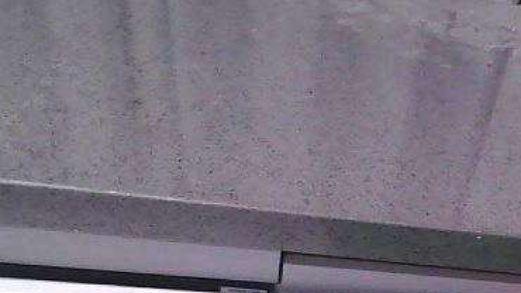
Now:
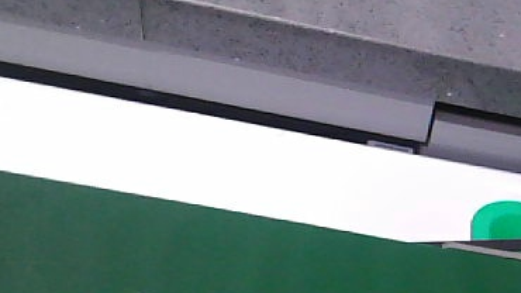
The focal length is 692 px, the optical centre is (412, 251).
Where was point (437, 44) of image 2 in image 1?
[275, 200]
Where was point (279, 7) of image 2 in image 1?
[115, 178]
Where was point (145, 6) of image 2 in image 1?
out of view
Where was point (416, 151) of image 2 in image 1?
[269, 292]
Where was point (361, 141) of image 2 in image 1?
[212, 289]
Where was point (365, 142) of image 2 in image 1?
[217, 290]
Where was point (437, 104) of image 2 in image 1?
[283, 252]
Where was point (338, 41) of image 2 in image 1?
[177, 207]
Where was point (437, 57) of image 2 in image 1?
[275, 213]
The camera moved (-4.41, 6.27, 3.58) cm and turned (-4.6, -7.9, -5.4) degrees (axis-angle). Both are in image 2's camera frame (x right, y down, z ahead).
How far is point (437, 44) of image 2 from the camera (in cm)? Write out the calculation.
Same point in image 1: (275, 200)
Lens distortion: small
Corrected for the turn = (275, 200) rotated by (4.6, 7.9, 5.4) degrees = (379, 137)
Disparity in y = 137 - 44 = 93 px
Pixels from centre = 137 - 251 = -114 px
Depth = (focal length * move down - pixels from centre * move ahead) / disparity = (692 * 6.27 - (-114) * 3.58) / 93 = (4338.84 - (-408.12)) / 93 = 4746.96 / 93 = 51.0 cm
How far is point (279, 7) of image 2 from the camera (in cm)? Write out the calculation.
Same point in image 1: (115, 178)
Lens distortion: small
Corrected for the turn = (115, 178) rotated by (4.6, 7.9, 5.4) degrees = (230, 104)
Disparity in y = 104 - 7 = 97 px
Pixels from centre = 104 - 251 = -147 px
Depth = (focal length * move down - pixels from centre * move ahead) / disparity = (692 * 6.27 - (-147) * 3.58) / 97 = (4338.84 - (-526.26)) / 97 = 4865.1 / 97 = 50.2 cm
